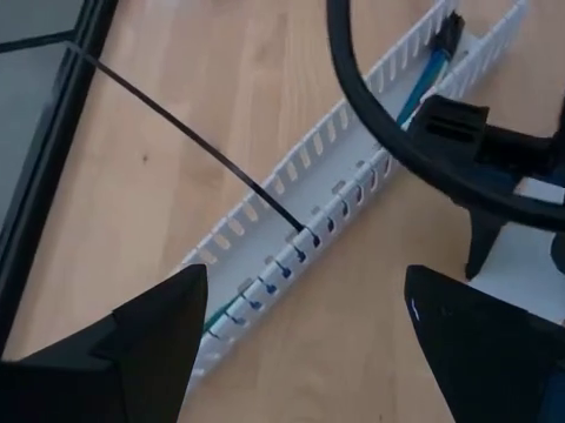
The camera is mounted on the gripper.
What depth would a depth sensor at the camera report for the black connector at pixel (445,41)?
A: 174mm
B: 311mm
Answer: B
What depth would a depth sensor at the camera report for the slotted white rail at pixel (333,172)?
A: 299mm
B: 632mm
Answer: A
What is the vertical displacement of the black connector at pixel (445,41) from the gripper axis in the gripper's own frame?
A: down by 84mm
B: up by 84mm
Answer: B
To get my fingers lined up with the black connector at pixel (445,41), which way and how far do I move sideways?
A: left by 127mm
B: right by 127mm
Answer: B
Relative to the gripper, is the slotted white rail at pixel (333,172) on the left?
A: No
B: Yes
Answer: A
